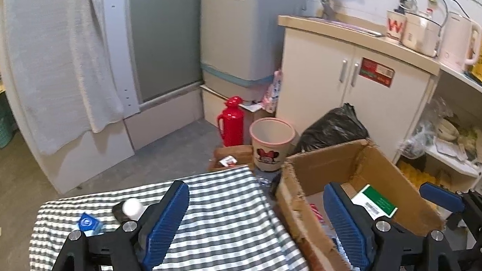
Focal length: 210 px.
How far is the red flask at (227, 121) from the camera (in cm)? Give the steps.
Physical size ≈ 14.5 cm
Edges: (217, 121), (243, 121)
Size in pixels = 243 - 217 = 26 px
Distance from the camera = focal length × physical size / size in pixels = 210 × 14.5 / 26 = 117.1 cm
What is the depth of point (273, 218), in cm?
37.2
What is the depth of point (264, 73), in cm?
111.4
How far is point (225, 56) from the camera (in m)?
1.107
